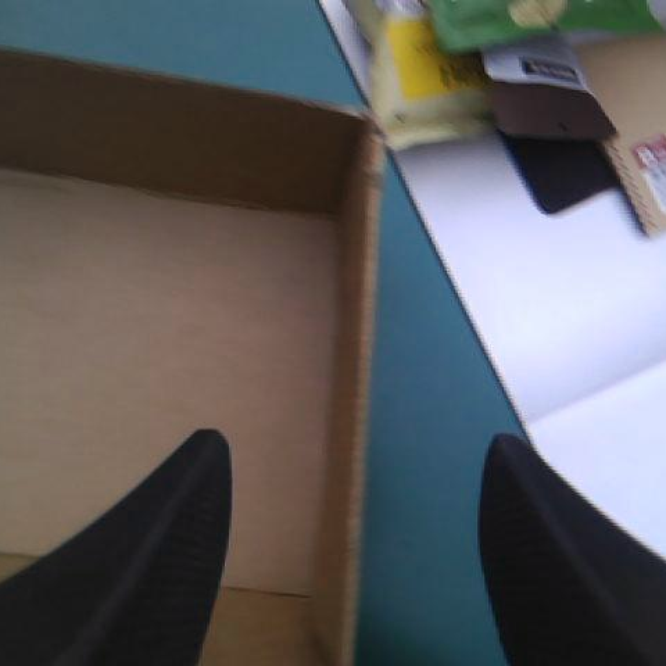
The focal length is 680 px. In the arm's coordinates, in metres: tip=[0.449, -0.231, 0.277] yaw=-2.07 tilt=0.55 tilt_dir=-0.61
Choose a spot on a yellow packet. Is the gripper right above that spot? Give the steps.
Yellow packet: at (418, 75)
Going straight down, the gripper lands at: (318, 448)
Offset right in the picture ~ 0.058 m
Offset up in the picture ~ 0.228 m
Picture right, in the arm's axes = (cos(yaw), sin(yaw)) = (cos(-2.07), sin(-2.07)) = (-0.479, -0.878)
Picture up, in the arm's axes = (-sin(yaw), cos(yaw)) = (0.878, -0.479)
Move = offset right * picture right + offset up * picture up = 0.058 * (-0.479, -0.878) + 0.228 * (0.878, -0.479) = (0.172, -0.160) m
Target = tip + move = (0.449, -0.231) + (0.172, -0.160) = (0.621, -0.391) m
Distance to move = sqrt(0.172**2 + (-0.160)**2) = 0.235 m
Lined up (within 0.02 m)? 0.235 >= 0.02, so no
